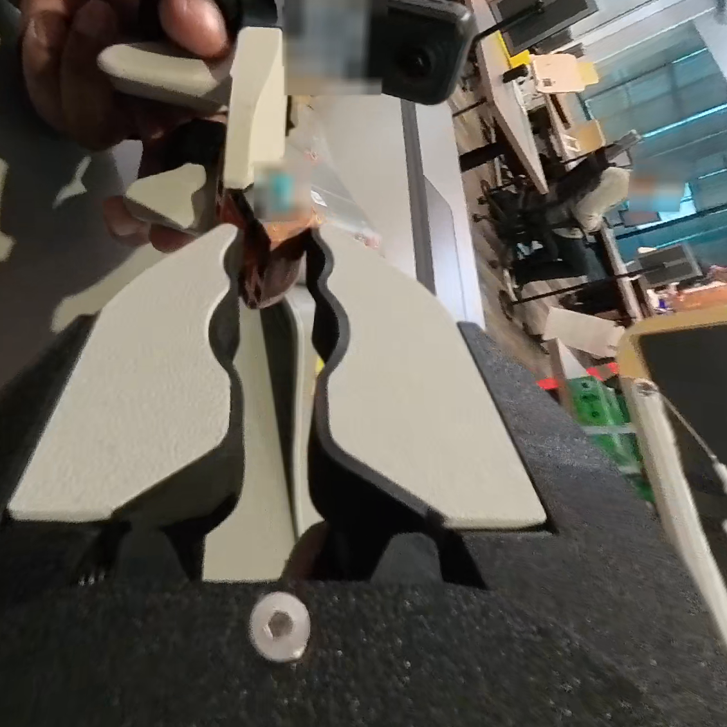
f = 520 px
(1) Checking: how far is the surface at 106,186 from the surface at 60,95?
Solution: 5.7cm.
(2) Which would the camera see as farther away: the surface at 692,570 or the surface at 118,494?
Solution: The surface at 692,570.
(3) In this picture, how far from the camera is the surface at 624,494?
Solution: 7.8cm.
